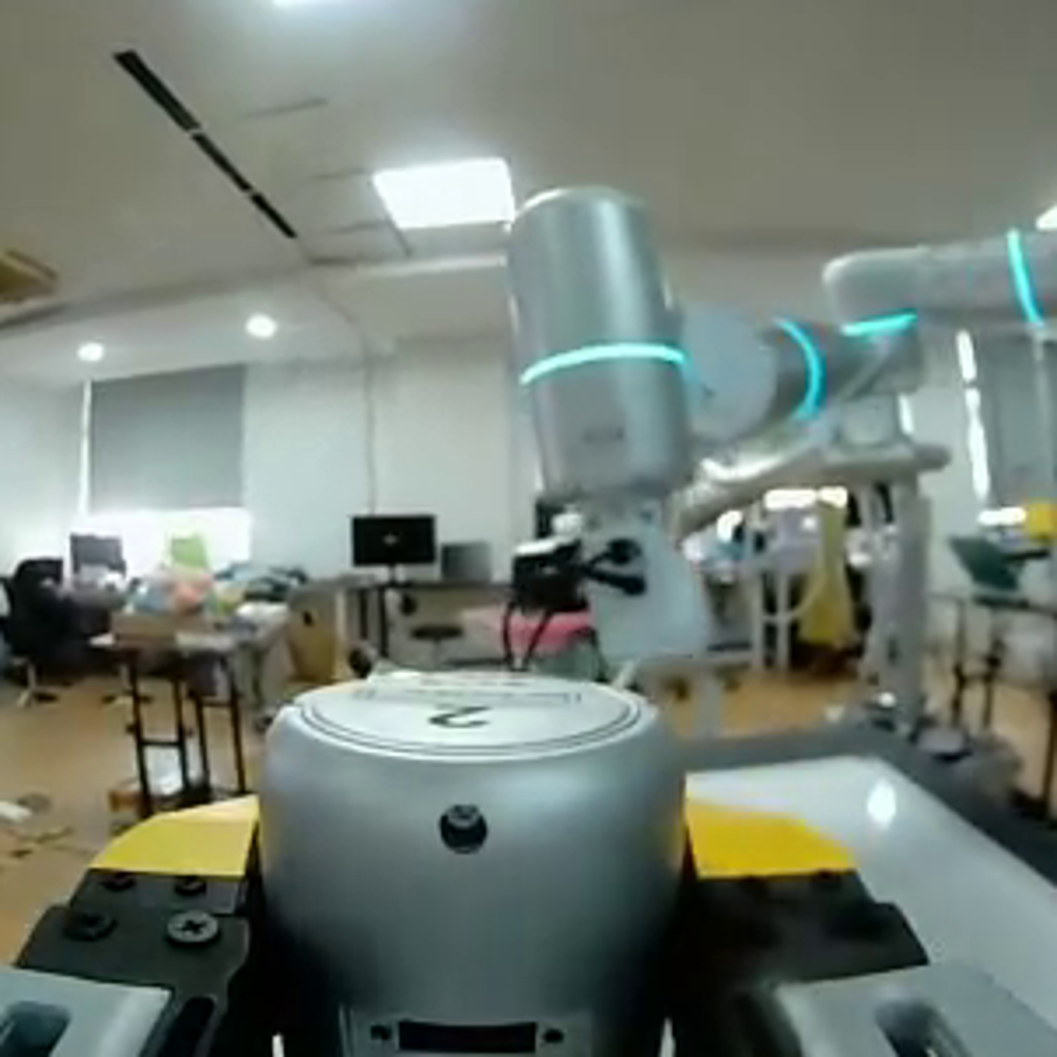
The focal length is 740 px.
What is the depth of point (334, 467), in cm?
501.5
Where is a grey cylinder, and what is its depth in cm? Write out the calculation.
Position in the image: (596, 323)
Edge pixels: (520, 353), (677, 335)
Span in pixels = sqrt((677 - 520)^2 + (353 - 335)^2) = 158 px
Physical span: about 9.5 cm
Distance from the camera = focal length * physical span / span in pixels = 740 * 9.5 / 158 = 44.5 cm
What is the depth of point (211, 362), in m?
5.161
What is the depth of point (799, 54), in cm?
219.3
